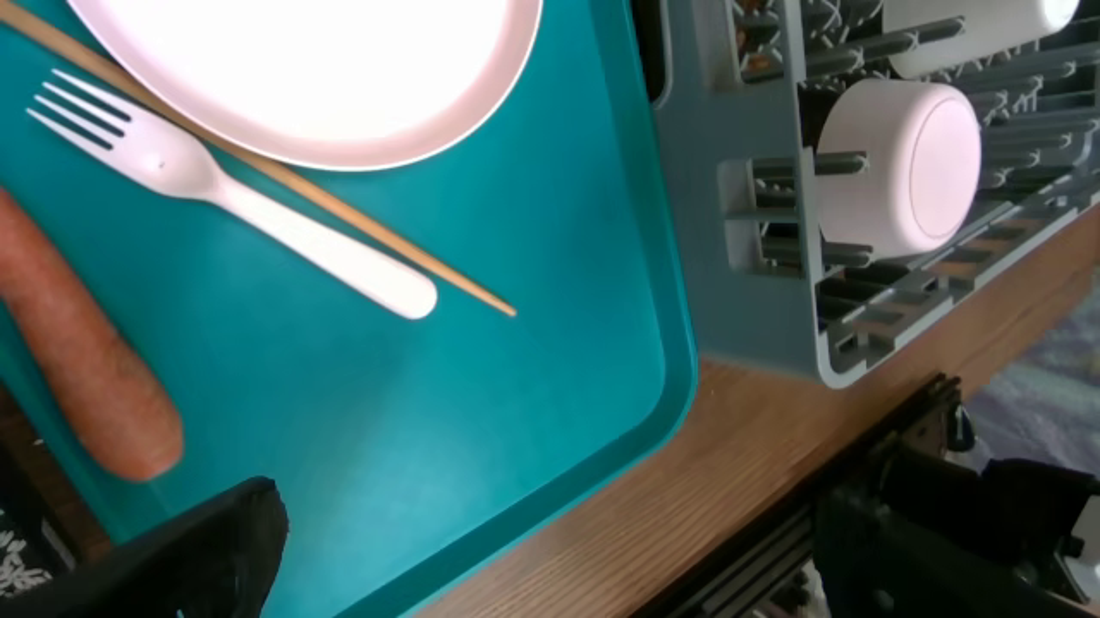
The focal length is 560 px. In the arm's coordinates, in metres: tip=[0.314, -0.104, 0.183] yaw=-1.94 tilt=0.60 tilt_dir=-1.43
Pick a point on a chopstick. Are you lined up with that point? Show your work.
Chopstick: at (306, 189)
Where the gripper would land, going straight down: (339, 317)
Gap right in the image ≈ -0.011 m
Gap up in the image ≈ 0.057 m
Image right, in the arm's axes = (cos(yaw), sin(yaw)) = (cos(-1.94), sin(-1.94)) = (-0.361, -0.933)
Image up, in the arm's axes = (-sin(yaw), cos(yaw)) = (0.933, -0.361)
Move = gap right · image right + gap up · image up = -0.011 · (-0.361, -0.933) + 0.057 · (0.933, -0.361) = (0.057, -0.010) m
Target = tip + move = (0.314, -0.104) + (0.057, -0.010) = (0.371, -0.114) m
Distance to move = √(0.057² + (-0.010)²) = 0.058 m
Lined up (within 0.02 m)? 0.058 ≥ 0.02, so no
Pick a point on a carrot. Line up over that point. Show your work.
Carrot: at (116, 405)
Where the gripper would land, going straight down: (339, 317)
Gap right in the image ≈ -0.082 m
Gap up in the image ≈ -0.021 m
Image right, in the arm's axes = (cos(yaw), sin(yaw)) = (cos(-1.94), sin(-1.94)) = (-0.361, -0.933)
Image up, in the arm's axes = (-sin(yaw), cos(yaw)) = (0.933, -0.361)
Move = gap right · image right + gap up · image up = -0.082 · (-0.361, -0.933) + (-0.021) · (0.933, -0.361) = (0.010, 0.084) m
Target = tip + move = (0.314, -0.104) + (0.010, 0.084) = (0.324, -0.020) m
Distance to move = √(0.010² + 0.084²) = 0.085 m
Lined up already (within 0.02 m)? 0.085 ≥ 0.02, so no
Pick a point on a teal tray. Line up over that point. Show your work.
Teal tray: at (437, 428)
Where the gripper would land, going straight down: (339, 317)
Gap right in the image ≈ 0.046 m
Gap up in the image ≈ -0.064 m
Image right, in the arm's axes = (cos(yaw), sin(yaw)) = (cos(-1.94), sin(-1.94)) = (-0.361, -0.933)
Image up, in the arm's axes = (-sin(yaw), cos(yaw)) = (0.933, -0.361)
Move = gap right · image right + gap up · image up = 0.046 · (-0.361, -0.933) + (-0.064) · (0.933, -0.361) = (-0.076, -0.020) m
Target = tip + move = (0.314, -0.104) + (-0.076, -0.020) = (0.238, -0.124) m
Distance to move = √((-0.076)² + (-0.020)²) = 0.079 m
Lined up already (within 0.02 m)? 0.079 ≥ 0.02, so no
